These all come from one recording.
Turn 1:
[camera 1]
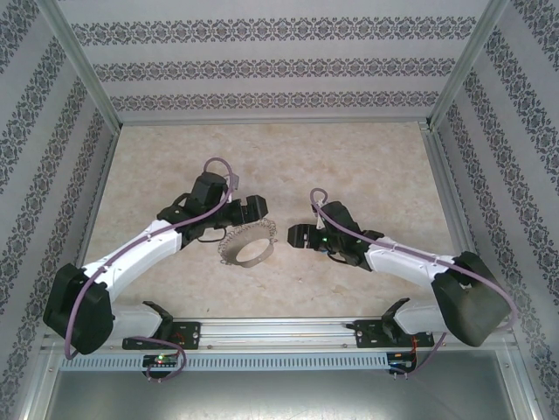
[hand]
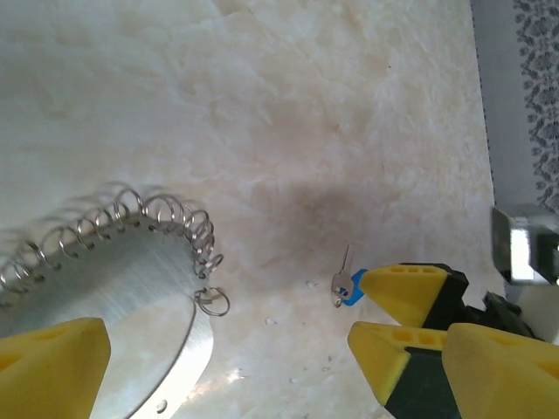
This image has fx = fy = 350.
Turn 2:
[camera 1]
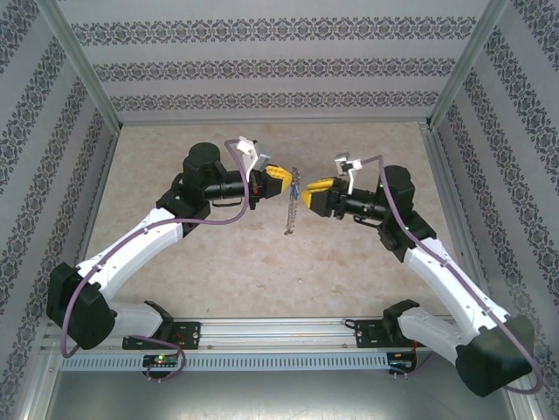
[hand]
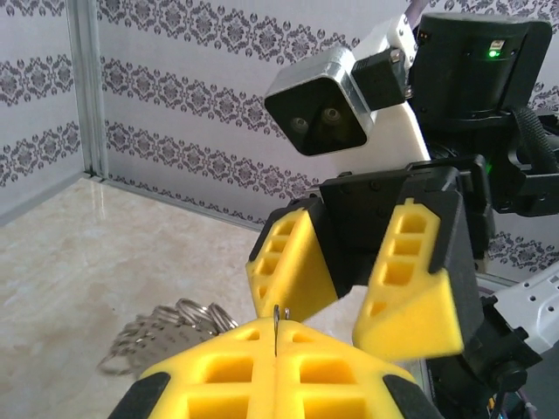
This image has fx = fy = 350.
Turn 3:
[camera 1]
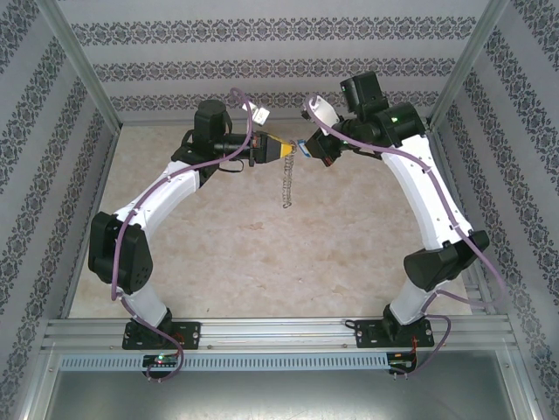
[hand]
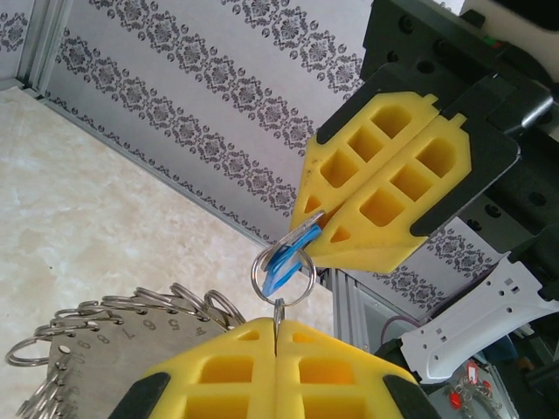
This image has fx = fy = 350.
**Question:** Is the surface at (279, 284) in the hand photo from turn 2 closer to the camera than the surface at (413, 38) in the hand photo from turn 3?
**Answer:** No

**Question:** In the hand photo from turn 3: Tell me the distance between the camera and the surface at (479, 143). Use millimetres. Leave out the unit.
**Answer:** 103

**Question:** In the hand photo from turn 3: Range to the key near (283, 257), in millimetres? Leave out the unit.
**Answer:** 103

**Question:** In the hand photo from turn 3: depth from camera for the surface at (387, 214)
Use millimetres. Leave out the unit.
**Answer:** 111

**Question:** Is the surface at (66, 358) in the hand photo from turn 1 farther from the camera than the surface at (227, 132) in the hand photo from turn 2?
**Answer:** No

